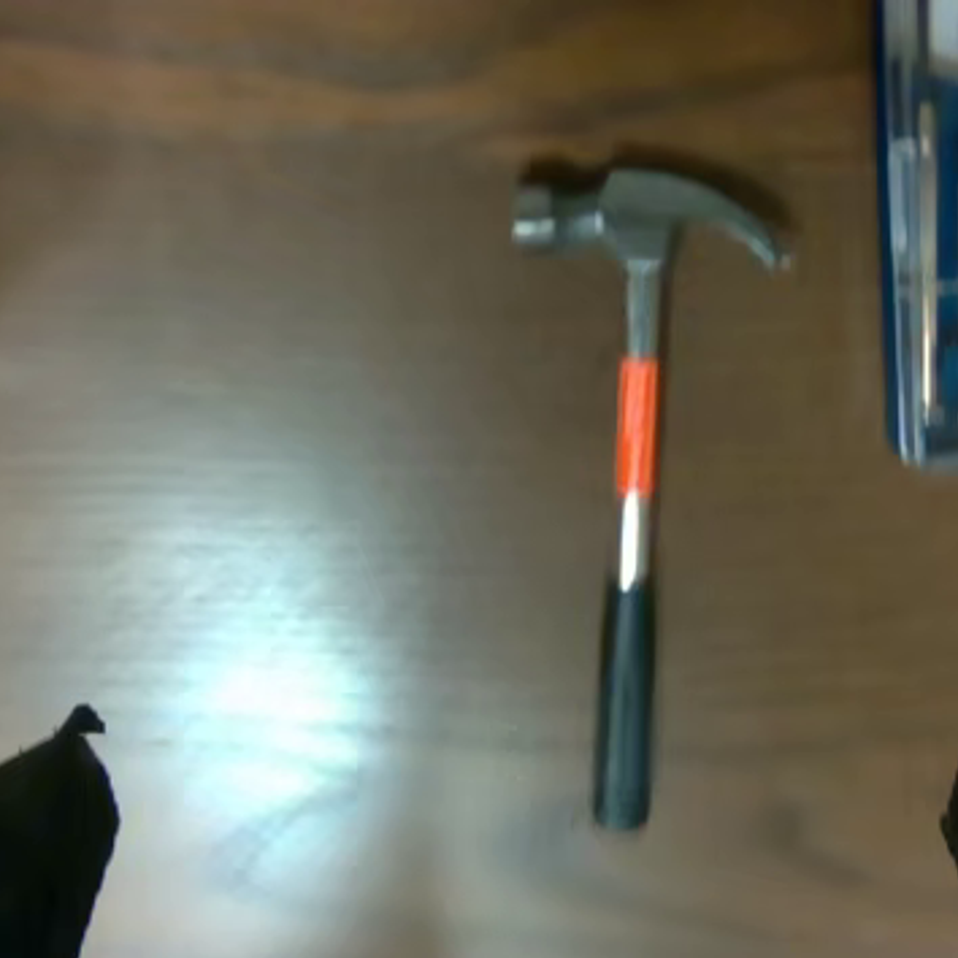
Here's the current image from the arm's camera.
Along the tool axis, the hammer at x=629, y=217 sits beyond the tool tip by 136 millimetres.
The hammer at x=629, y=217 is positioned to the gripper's right.
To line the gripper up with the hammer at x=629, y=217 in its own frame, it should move 23 millimetres to the right and 43 millimetres up.
